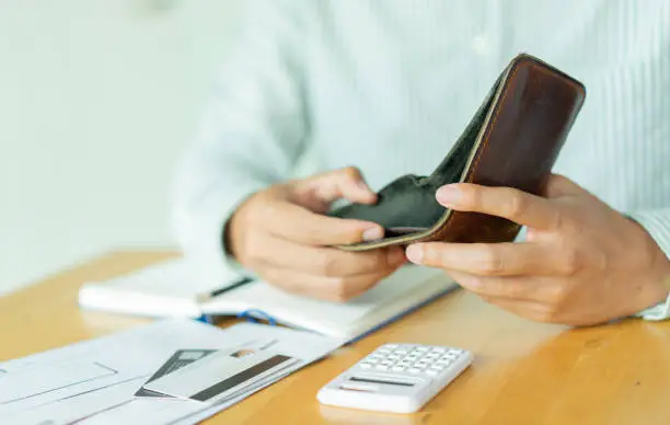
nearer the camera? the white calculator seen at (396,378) or the pen seen at (231,286) Answer: white calculator
Tell me if the spot at pixel (558,127) is beyond 38 cm from the camera. Answer: Yes
Tell me how far into the scene the open wallet seen at (483,159) sits, measured from the camera. (Unit: cm) Leave out the unit. Answer: 70.5
distance camera the credit card seen at (172,367)
(Unit: cm) Leave out the unit. Answer: 73.3
Is the spot at pixel (377,262) nearer the camera than the spot at pixel (667,35) is? Answer: Yes
Is the gap between the camera and the spot at pixel (526,130) smaller than 44 cm? Answer: No
